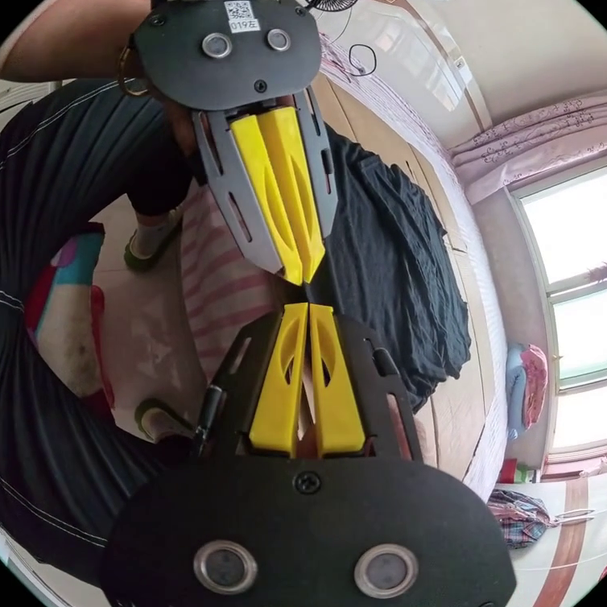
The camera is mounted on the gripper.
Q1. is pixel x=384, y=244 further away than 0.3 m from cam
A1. yes

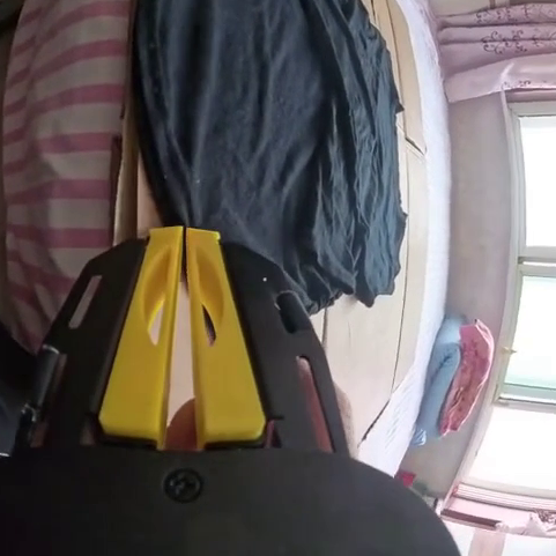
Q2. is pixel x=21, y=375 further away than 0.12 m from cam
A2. yes

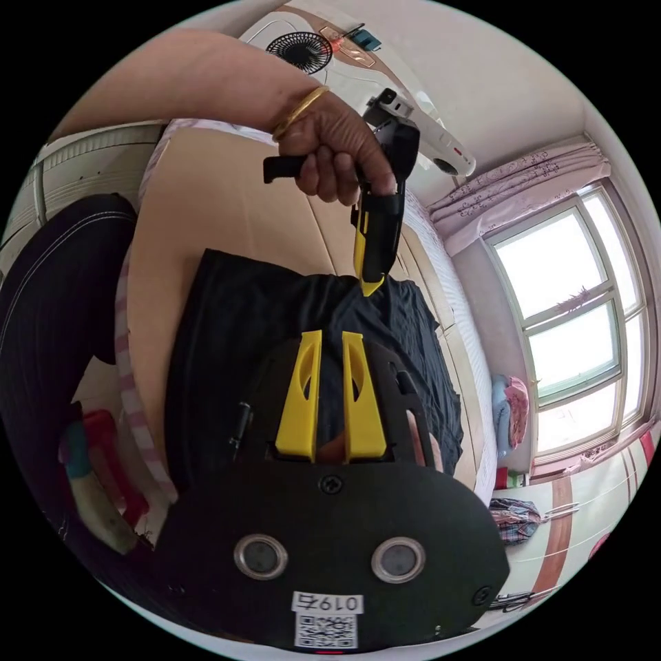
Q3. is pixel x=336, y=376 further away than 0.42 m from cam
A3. no

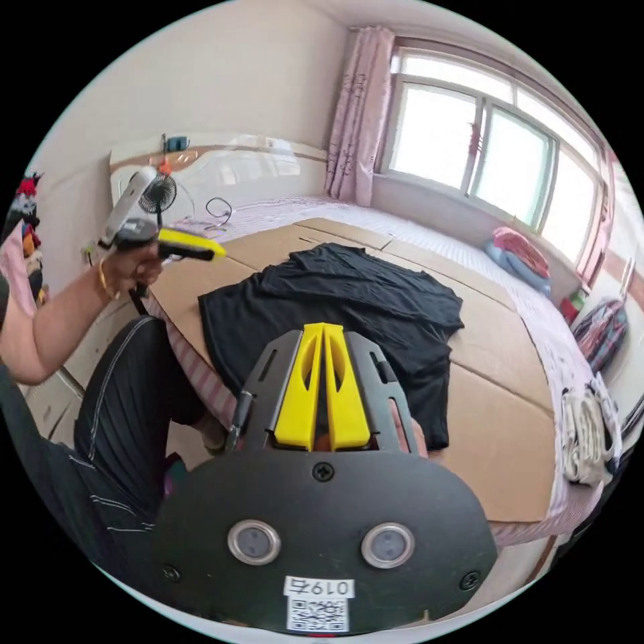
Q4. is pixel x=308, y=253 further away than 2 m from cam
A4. no

